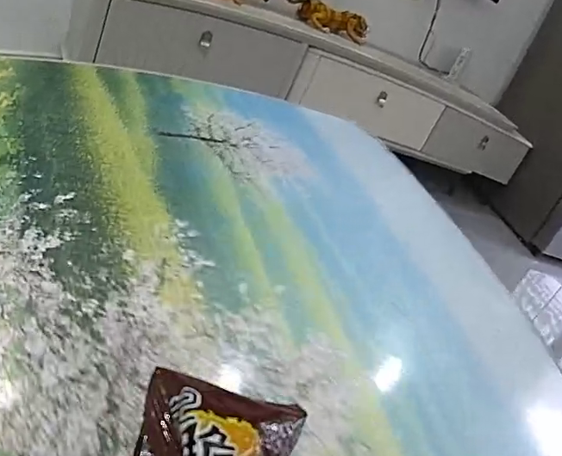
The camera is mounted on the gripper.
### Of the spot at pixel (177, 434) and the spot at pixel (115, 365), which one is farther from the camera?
The spot at pixel (115, 365).

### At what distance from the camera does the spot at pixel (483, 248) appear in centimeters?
187cm.

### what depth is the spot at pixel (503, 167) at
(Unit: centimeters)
216cm.

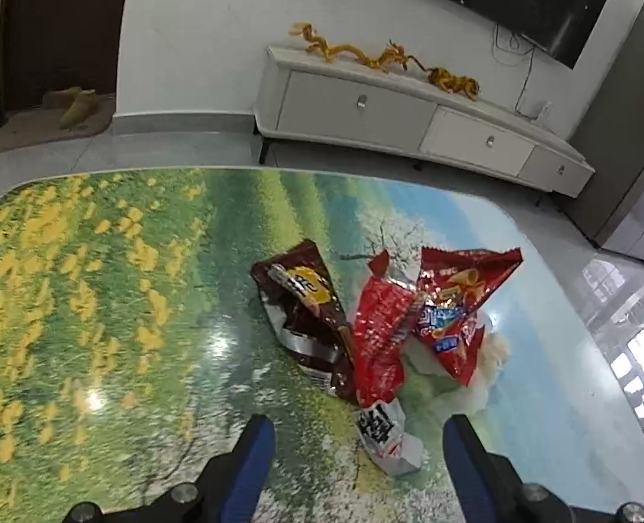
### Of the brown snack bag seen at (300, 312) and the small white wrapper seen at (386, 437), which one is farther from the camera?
The brown snack bag.

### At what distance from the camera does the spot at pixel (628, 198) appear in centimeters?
148cm.

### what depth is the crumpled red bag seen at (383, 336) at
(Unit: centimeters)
17cm.

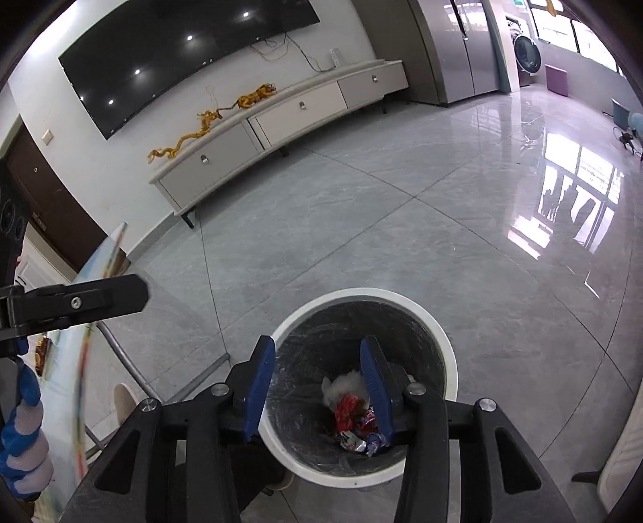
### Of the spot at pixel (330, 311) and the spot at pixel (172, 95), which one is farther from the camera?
The spot at pixel (172, 95).

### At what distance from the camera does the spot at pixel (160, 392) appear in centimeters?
69cm.

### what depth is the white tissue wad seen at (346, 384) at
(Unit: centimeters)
42cm.

